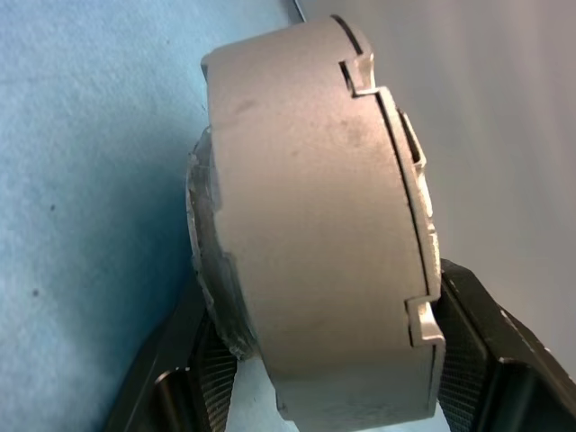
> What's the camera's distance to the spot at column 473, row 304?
The camera is 7.0 cm from the spot at column 473, row 304.
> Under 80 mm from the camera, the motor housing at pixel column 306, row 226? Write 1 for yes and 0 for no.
1
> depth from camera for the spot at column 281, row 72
That's 6.7 cm.
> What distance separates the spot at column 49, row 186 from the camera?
7.3 cm or so.
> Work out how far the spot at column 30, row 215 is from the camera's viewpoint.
Its depth is about 6.8 cm.
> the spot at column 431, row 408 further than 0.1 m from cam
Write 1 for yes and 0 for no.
0
